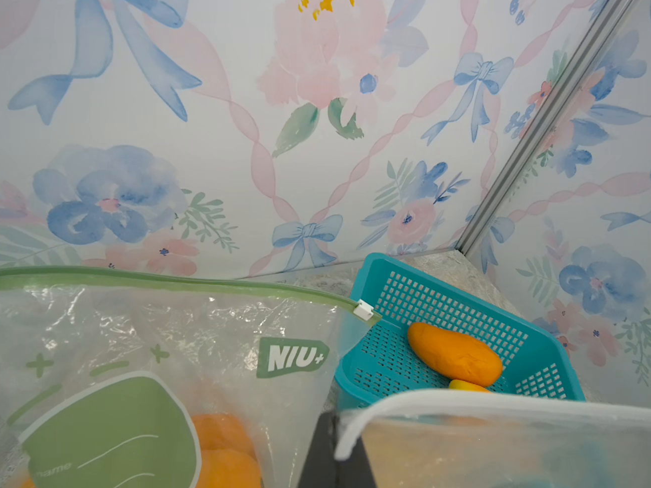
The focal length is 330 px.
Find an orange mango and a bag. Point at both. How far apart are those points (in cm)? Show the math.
Orange mango: pixel (452, 353), depth: about 53.6 cm
Bag: pixel (156, 385), depth: about 20.2 cm
Offset in the image plane: about 30.7 cm
Depth offset = 53.6 - 20.2 = 33.4 cm
Distance = sqrt(offset in the image plane^2 + depth offset^2) = sqrt(30.7^2 + 33.4^2) = 45.4 cm
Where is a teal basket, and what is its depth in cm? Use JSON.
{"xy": [379, 370], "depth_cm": 52.9}
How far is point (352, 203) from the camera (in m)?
0.63
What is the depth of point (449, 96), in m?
0.59
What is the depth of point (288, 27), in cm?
39.6
